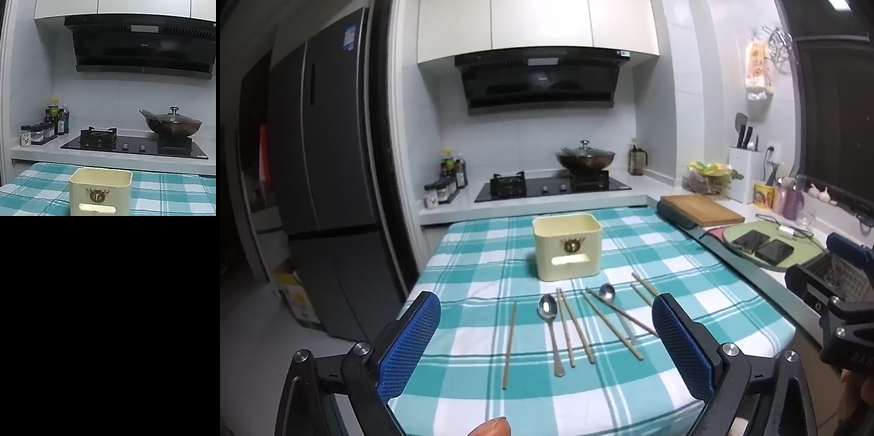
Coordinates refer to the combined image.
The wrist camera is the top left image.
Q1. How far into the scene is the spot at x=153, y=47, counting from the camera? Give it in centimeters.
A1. 140.4 centimeters

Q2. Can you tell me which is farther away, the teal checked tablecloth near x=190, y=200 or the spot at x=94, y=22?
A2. The spot at x=94, y=22

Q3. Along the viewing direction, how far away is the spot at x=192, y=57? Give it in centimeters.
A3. 137.9 centimeters

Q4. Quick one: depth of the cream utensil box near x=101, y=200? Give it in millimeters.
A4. 563 millimeters

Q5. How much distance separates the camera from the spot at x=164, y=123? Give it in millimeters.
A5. 1184 millimeters

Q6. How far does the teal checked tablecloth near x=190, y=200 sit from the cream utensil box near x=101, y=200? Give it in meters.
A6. 0.353 meters

